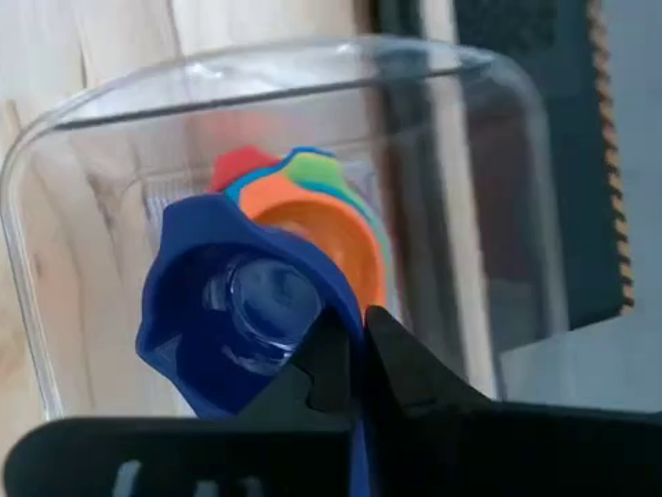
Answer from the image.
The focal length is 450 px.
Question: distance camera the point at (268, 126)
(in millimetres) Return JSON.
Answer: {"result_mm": 220}

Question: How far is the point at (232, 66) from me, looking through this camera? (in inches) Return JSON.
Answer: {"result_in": 8.4}

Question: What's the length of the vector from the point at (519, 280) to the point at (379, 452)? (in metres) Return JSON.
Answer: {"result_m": 0.208}

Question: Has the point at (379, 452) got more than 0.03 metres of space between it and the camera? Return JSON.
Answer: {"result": true}

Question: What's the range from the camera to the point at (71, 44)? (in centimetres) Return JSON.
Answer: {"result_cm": 19.4}

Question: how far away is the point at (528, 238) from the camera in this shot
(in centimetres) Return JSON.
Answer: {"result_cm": 25.8}

